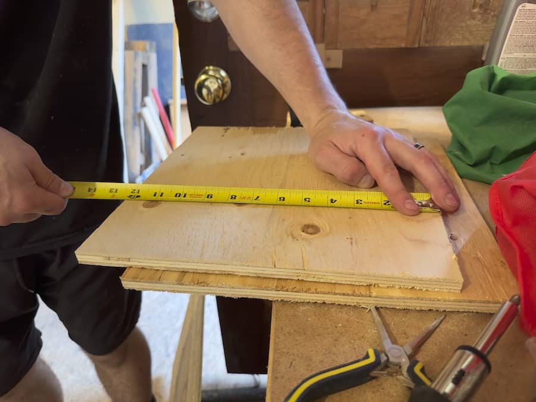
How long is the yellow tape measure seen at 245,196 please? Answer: 15.0 inches.
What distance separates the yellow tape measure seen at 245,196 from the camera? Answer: 20.7 inches.
